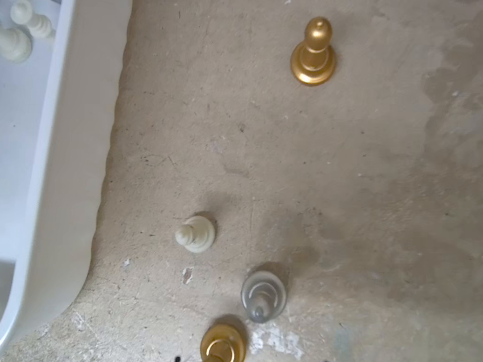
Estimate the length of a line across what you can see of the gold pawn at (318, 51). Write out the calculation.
Physical size ≈ 3.3 cm
Edges: (302, 82), (331, 27)
Apparent size = sqrt((331 - 302)^2 + (82 - 27)^2) = 62 px
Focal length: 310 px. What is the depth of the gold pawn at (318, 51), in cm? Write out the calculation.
Depth = focal length * physical size / apparent size = 310 * 3.3 / 62 = 16.5 cm
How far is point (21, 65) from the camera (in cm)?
20.2
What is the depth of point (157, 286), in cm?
18.7
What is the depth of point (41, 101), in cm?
19.9
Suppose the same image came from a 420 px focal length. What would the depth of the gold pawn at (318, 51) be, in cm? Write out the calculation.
Depth = focal length * physical size / apparent size = 420 * 3.3 / 62 = 22.4 cm
